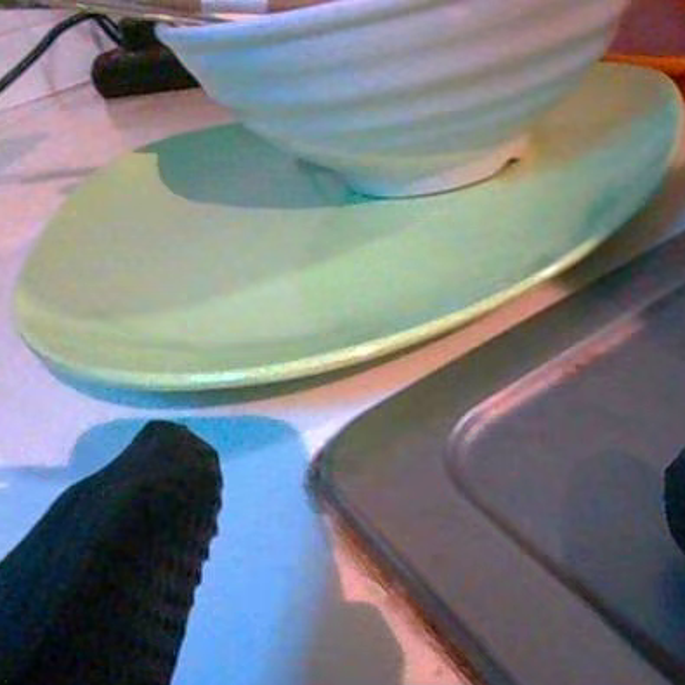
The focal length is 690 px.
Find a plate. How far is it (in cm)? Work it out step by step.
Location: (210, 260)
Opposite edges: (14, 291), (656, 188)
Size in the image = sqrt((656 - 14)**2 + (291 - 188)**2) = 650 px
Actual size ~ 19.7 cm
Distance from the camera = focal length * actual size / size in the image = 690 * 19.7 / 650 = 20.9 cm
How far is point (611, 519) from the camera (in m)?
0.116
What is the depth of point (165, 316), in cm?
20.1
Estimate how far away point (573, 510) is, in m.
0.119
